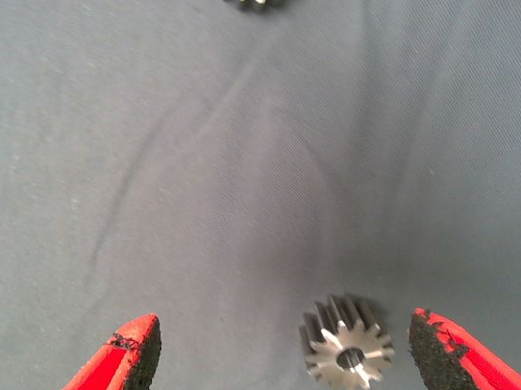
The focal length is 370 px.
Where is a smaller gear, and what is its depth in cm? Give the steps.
Pixel: (346, 342)
Opposite edges: (337, 296), (356, 388)
Apparent size = sqrt((356 - 337)^2 + (388 - 296)^2) = 94 px
True size ≈ 5.5 cm
Depth = focal length * true size / apparent size = 370 * 5.5 / 94 = 21.6 cm
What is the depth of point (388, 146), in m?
0.191
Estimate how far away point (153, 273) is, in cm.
20.6
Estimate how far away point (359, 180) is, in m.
0.196
